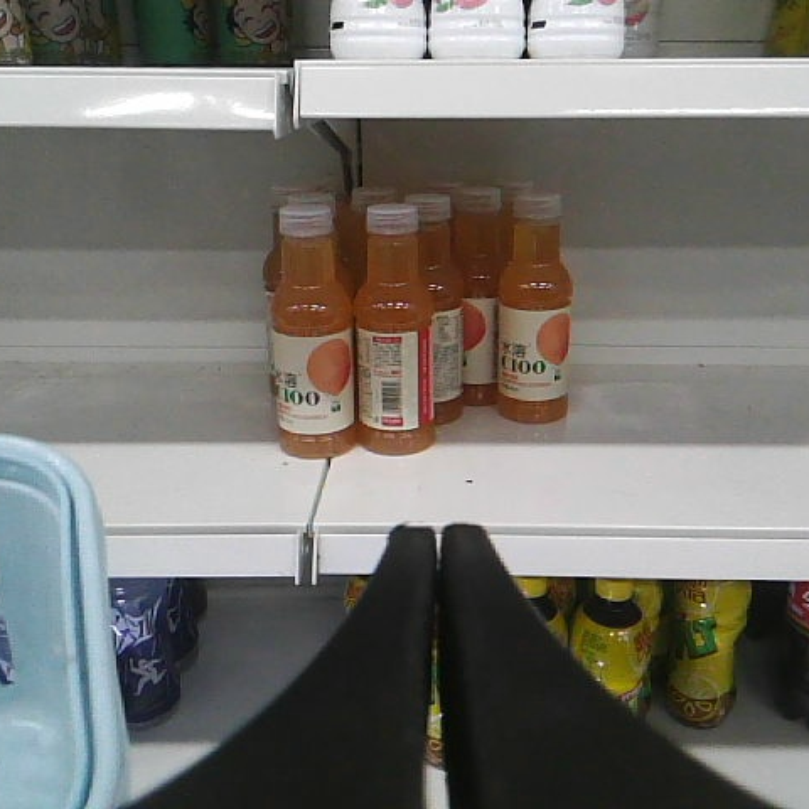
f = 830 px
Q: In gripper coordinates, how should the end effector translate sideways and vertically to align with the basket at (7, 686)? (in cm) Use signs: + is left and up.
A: [+18.9, -19.5]
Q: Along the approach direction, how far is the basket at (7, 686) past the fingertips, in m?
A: 0.205
